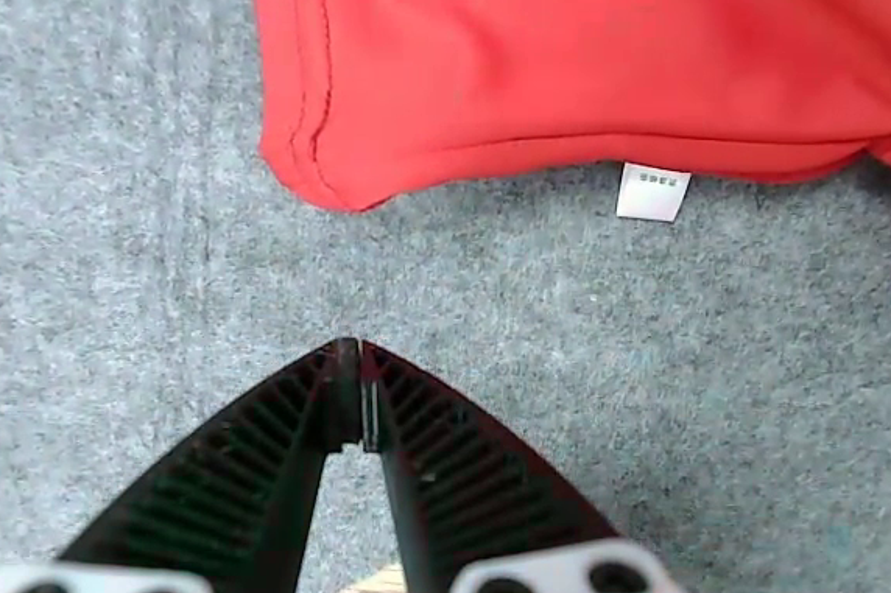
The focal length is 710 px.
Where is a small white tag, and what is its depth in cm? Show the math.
Pixel: (653, 190)
Edges: (618, 189), (683, 200)
Apparent span = sqrt((683 - 618)^2 + (200 - 189)^2) = 66 px
Actual span ≈ 1.7 cm
Depth = focal length * actual span / apparent span = 710 * 1.7 / 66 = 18.3 cm
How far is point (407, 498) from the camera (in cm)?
9.2
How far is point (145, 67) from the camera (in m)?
0.175
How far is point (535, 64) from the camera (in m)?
0.153
